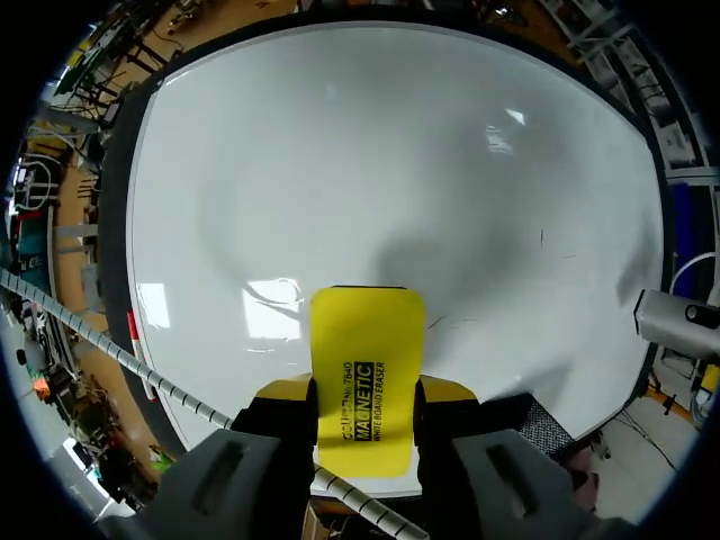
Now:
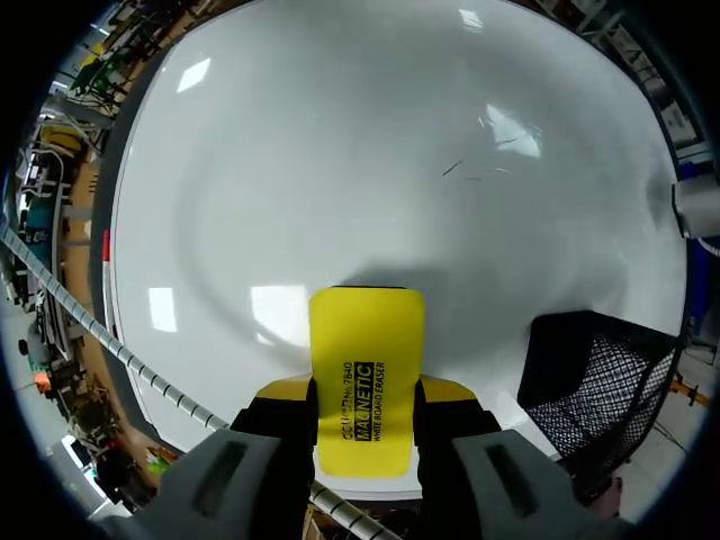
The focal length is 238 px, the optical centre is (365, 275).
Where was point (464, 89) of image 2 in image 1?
[462, 236]
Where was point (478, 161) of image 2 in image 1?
[458, 313]
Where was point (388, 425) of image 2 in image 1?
moved
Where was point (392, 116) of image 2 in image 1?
[394, 277]
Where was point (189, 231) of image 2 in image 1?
[229, 348]
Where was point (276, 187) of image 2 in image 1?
[302, 333]
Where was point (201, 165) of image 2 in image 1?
[227, 296]
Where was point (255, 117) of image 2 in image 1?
[270, 259]
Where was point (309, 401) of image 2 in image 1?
on the gripper
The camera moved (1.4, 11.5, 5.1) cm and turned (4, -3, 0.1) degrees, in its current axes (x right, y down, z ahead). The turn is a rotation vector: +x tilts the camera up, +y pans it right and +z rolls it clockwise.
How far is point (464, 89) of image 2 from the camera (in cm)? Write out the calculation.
Same point in image 1: (462, 236)
Lens distortion: too large to triangulate
Estimated depth ≈ 12.0 cm
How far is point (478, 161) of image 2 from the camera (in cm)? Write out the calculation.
Same point in image 1: (458, 313)
Lens distortion: too large to triangulate
Estimated depth ≈ 12.4 cm
